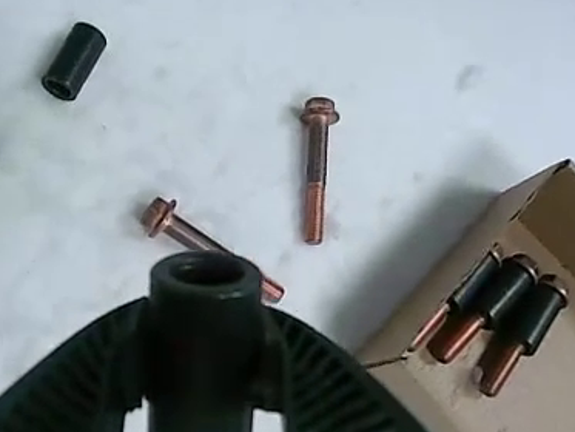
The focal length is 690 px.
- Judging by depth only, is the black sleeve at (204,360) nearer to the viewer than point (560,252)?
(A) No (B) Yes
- B
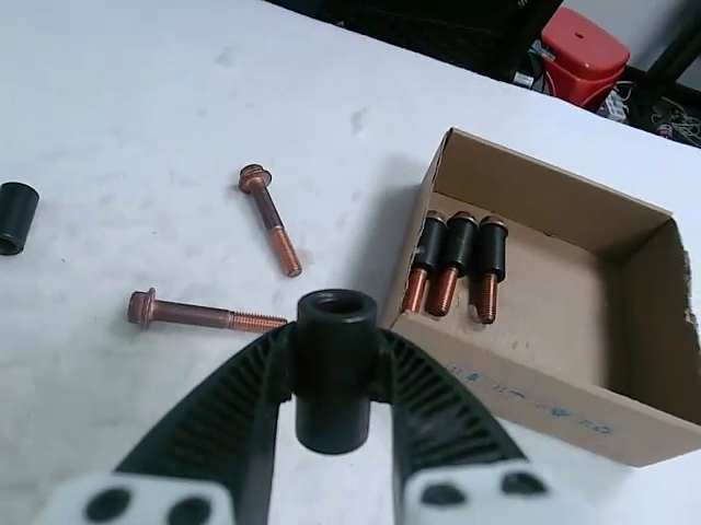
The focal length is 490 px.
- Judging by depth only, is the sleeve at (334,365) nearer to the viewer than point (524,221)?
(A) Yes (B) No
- A
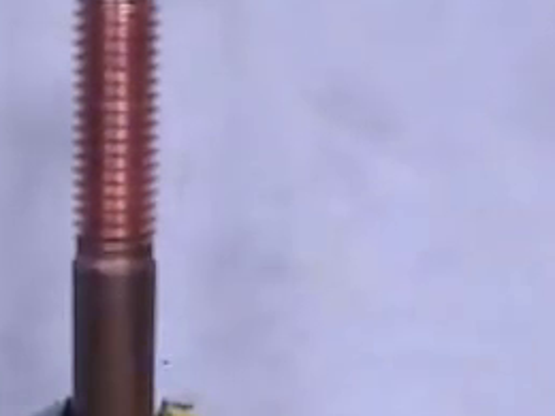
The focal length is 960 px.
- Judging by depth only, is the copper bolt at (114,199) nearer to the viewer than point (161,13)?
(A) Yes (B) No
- A
